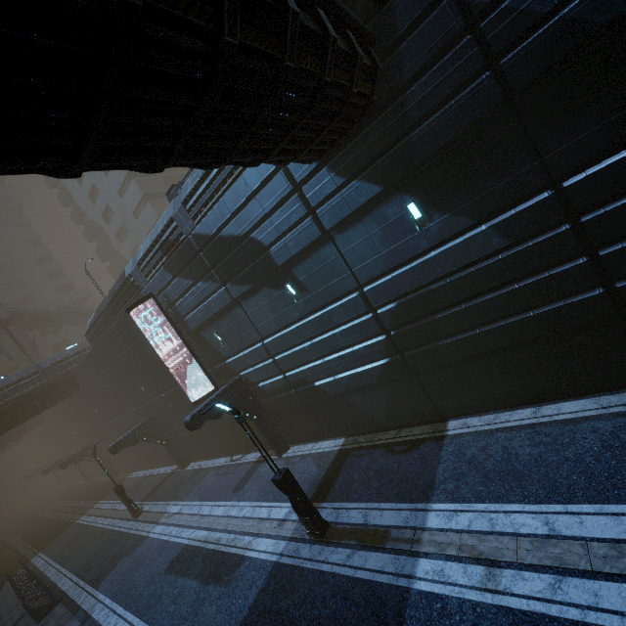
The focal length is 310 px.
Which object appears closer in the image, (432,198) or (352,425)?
(432,198)

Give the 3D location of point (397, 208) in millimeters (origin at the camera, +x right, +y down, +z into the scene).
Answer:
(2621, -3227, 9695)

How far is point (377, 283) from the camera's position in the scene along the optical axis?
10844mm

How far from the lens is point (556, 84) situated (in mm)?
6996

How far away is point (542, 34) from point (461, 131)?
7.06 ft

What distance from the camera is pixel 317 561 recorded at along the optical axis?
941 cm

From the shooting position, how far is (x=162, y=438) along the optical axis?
24.0m

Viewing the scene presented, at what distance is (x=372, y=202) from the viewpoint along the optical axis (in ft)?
32.8

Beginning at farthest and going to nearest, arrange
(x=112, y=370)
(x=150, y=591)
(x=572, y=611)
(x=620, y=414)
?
(x=112, y=370), (x=150, y=591), (x=620, y=414), (x=572, y=611)

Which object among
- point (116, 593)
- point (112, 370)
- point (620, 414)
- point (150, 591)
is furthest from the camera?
point (112, 370)

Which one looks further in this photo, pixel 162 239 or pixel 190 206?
pixel 162 239

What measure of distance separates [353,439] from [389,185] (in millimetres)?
10844

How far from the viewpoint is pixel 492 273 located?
29.3 feet

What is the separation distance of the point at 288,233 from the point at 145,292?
1093 centimetres

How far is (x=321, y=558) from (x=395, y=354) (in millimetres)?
6936

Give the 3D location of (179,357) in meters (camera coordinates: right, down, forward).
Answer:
(-8.36, 2.79, 19.59)

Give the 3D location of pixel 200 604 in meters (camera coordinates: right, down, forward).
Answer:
(-3.82, 9.87, 10.59)

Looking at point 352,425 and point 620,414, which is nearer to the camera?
point 620,414

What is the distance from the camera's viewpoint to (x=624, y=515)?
244 inches

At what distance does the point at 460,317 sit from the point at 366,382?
470cm

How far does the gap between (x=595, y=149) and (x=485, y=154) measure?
7.26 ft

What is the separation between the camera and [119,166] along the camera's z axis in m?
4.95

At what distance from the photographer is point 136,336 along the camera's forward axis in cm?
2088
